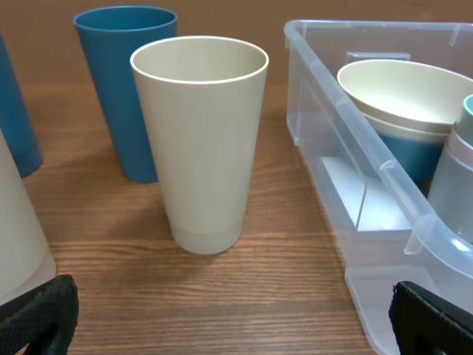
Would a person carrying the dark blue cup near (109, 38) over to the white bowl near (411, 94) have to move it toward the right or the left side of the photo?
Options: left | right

right

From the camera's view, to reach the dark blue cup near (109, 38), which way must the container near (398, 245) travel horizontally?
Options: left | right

left

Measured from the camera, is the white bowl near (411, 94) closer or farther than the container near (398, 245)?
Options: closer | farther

farther

